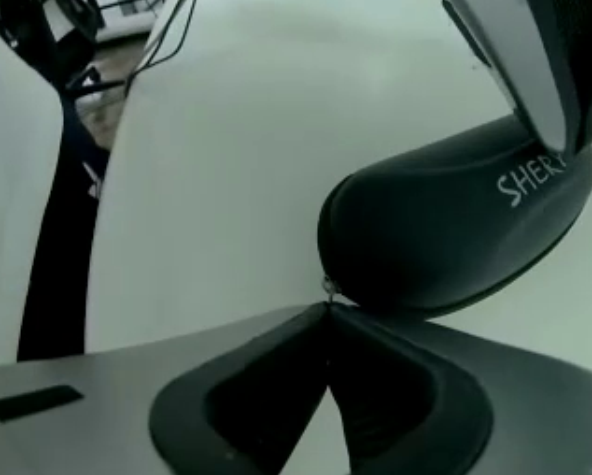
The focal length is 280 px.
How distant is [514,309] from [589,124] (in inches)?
4.07

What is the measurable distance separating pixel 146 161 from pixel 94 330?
0.356ft

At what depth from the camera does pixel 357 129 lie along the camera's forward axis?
0.180 metres

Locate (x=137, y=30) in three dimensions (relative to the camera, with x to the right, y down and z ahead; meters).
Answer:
(-1.181, -1.369, 1.534)

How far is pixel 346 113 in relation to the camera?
0.187 meters

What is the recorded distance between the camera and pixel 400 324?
9.0 cm

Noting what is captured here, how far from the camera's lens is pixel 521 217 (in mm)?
95

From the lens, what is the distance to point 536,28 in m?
0.047

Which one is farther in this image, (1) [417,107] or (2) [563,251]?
(1) [417,107]

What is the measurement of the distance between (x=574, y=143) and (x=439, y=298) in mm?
80

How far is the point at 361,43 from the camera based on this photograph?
0.221 m

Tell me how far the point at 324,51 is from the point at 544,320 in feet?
0.864

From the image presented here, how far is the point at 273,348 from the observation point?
0.085 meters

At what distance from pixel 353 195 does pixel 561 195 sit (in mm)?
98

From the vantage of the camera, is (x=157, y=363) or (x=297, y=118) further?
(x=297, y=118)

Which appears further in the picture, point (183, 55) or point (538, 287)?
point (183, 55)

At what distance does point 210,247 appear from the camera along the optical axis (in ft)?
0.508

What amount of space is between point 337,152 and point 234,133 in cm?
7.2

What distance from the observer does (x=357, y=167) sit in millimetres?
168

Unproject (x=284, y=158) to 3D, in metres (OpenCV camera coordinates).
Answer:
(-0.008, -0.050, 0.174)

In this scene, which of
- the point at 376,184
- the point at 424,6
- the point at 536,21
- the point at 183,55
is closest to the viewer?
the point at 536,21

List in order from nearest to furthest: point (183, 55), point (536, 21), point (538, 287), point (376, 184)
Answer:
point (536, 21) < point (376, 184) < point (538, 287) < point (183, 55)

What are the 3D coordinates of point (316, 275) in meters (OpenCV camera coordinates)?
(0.010, 0.020, 0.145)
